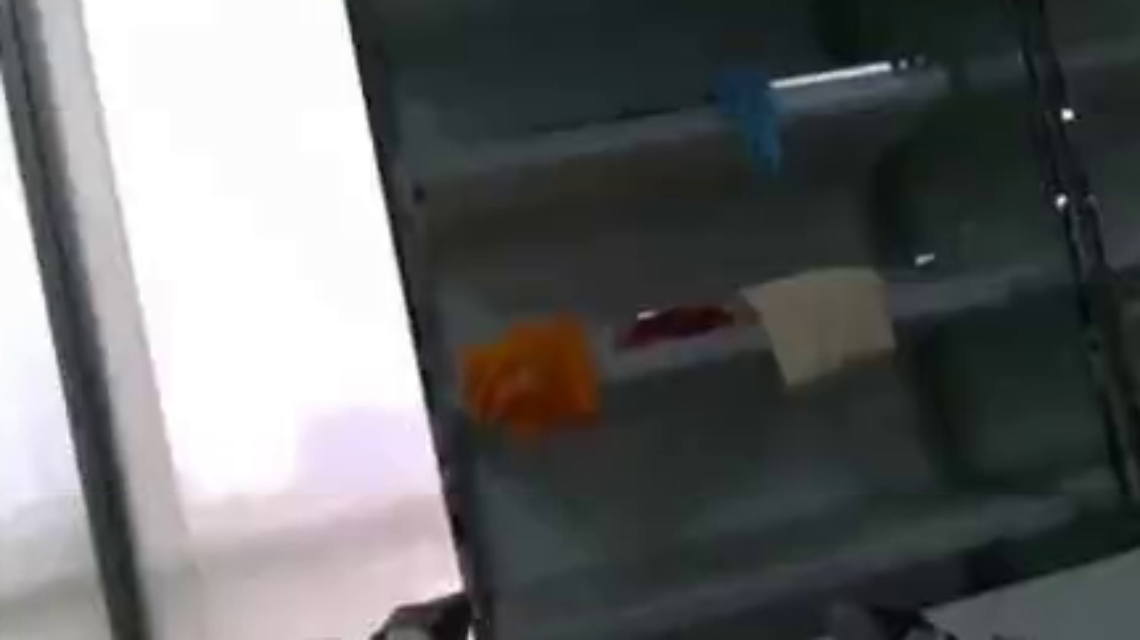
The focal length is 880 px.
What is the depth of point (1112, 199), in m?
1.78
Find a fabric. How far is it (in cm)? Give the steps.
Position in the image: (821, 310)
Edge pixels: (807, 274), (843, 368)
Span in pixels = √((843 - 807)² + (368 - 274)²) = 101 px
Physical span ≈ 14.9 cm
Distance = focal length × physical span / span in pixels = 880 × 14.9 / 101 = 129.8 cm
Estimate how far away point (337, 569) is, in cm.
173.5
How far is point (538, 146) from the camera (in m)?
1.30
